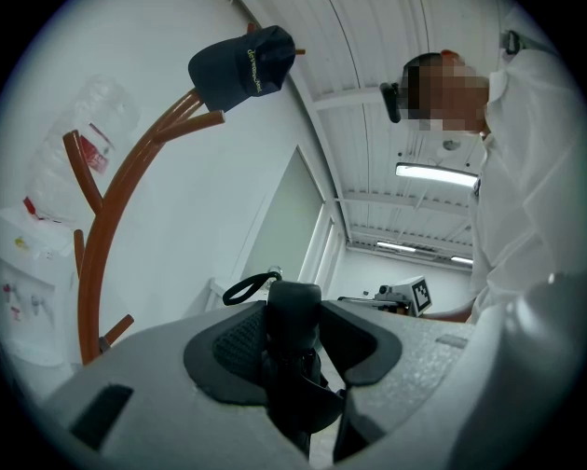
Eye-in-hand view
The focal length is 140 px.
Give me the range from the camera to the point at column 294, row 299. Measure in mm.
101
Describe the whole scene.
The camera looks up into a bright room with white walls, a ribbed white ceiling and long lights. A brown rack shaped like a branching tree stands on the left with a dark cap hanging near its top, and clear plastic packaging is visible by the wall. On the right is a person dressed in white whose face is pixelated, and dark gripper fingers fill the lower middle.
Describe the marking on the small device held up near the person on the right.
It has a black-and-white square pattern, like a printed visual marker.
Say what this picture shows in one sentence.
A wide-angle view past dark gripper fingers shows a brown branching rack with a dark cap on it, and a person in white with a blurred face at the right.
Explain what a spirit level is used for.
It is used to check whether a surface is perfectly horizontal or vertical.
